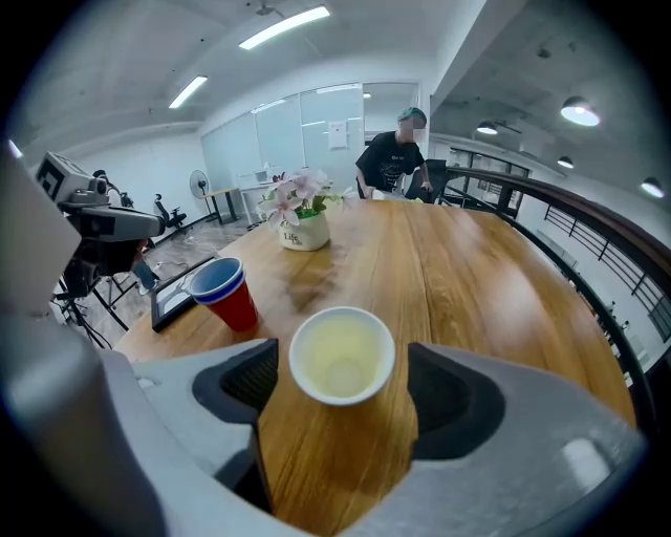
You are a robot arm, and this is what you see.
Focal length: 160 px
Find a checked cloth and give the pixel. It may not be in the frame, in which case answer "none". none
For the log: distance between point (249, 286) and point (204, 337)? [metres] roughly 0.119 meters
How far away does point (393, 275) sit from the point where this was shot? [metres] roughly 0.282 meters
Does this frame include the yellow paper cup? yes
